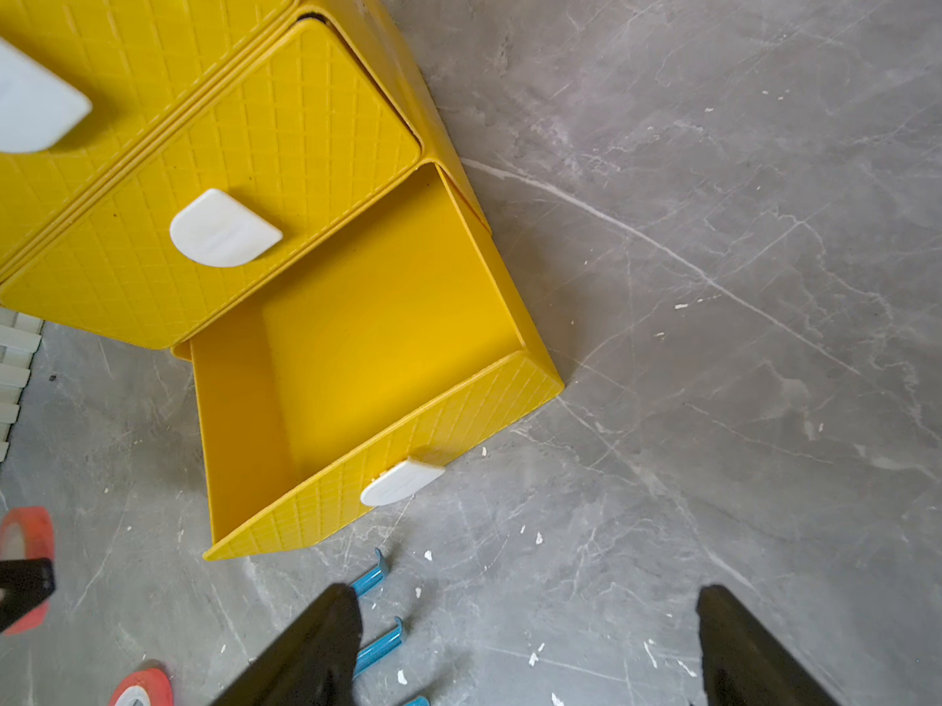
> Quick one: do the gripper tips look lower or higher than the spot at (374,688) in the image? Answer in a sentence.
In the image, the gripper tips appear higher than the spot at (374,688).
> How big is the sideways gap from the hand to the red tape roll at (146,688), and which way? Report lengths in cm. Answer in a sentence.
I need to move sideways to line up with the red tape roll at (146,688), and the move is 23.7 cm left.
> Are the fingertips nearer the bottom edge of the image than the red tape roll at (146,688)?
No.
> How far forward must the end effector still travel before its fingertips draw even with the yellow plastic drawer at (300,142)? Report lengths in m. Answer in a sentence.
Projected onto the approach axis, the distance from the fingertips to the yellow plastic drawer at (300,142) comes to 0.145 m.
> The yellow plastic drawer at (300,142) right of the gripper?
No
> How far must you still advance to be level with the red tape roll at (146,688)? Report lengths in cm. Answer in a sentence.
Along where the gripper points, the separation between its tips and the red tape roll at (146,688) is 9.8 cm.
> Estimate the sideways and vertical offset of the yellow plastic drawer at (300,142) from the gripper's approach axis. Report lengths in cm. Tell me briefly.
Move 9.6 cm left and 7.9 cm up.
